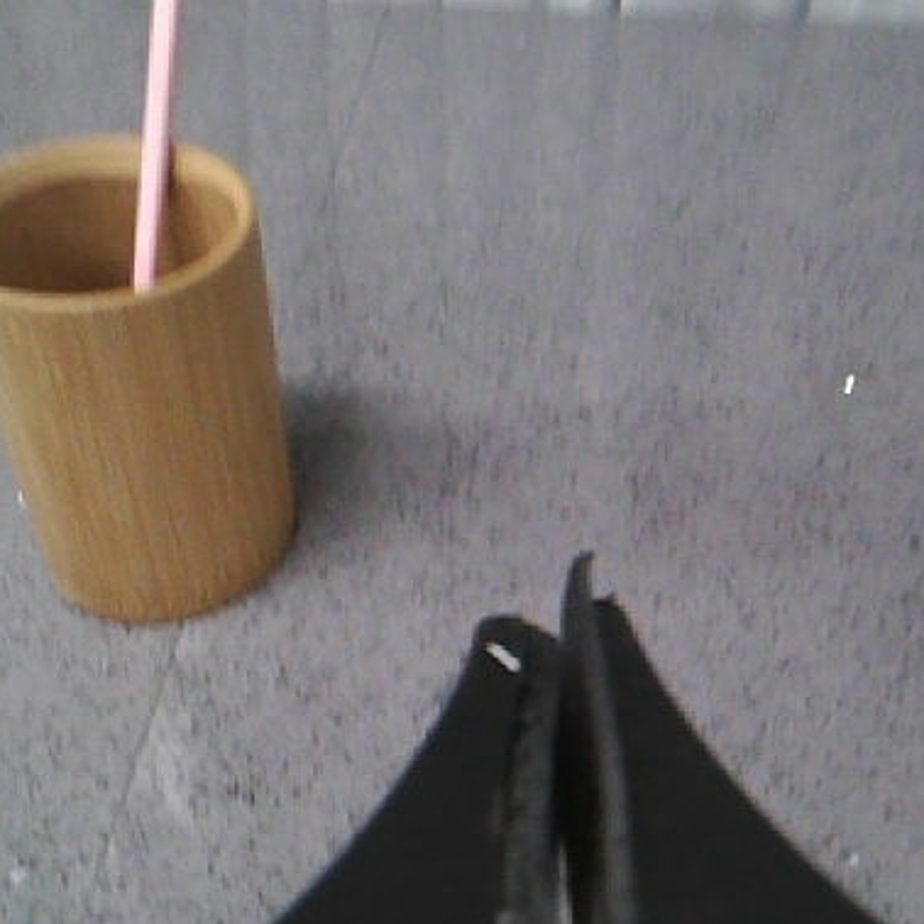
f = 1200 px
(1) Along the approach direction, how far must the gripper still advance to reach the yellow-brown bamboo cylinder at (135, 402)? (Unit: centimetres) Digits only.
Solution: 19.2
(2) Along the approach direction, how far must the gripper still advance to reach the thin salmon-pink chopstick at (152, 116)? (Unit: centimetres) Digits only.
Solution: 24.5
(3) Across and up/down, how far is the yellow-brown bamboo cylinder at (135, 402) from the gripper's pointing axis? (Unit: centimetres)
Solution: left by 10.8 / down by 4.6
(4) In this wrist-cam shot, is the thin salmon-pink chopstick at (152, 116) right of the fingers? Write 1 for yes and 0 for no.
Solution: 0
